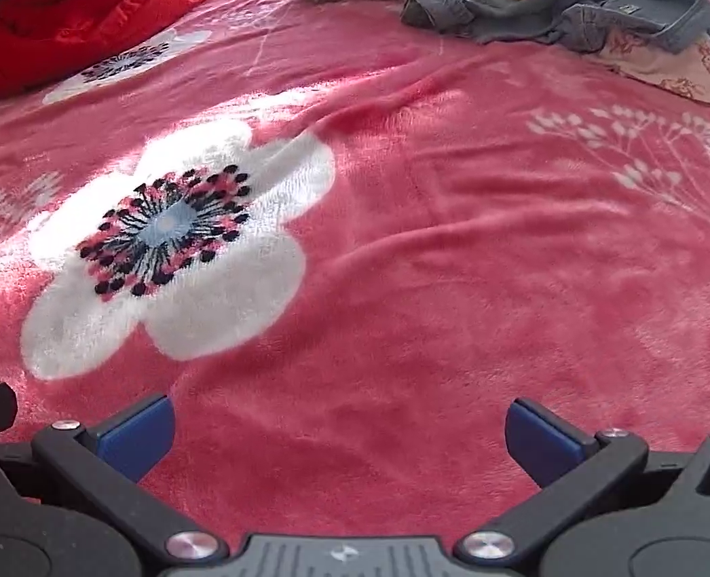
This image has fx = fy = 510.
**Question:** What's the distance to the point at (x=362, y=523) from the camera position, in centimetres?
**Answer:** 18.5 centimetres

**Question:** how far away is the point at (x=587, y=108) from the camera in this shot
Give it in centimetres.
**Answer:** 39.0 centimetres

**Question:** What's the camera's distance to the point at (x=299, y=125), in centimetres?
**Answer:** 37.9 centimetres

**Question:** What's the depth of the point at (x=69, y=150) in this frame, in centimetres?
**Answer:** 39.7 centimetres

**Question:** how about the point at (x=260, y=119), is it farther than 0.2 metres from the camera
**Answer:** yes

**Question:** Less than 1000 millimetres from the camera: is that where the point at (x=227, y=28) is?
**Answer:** yes

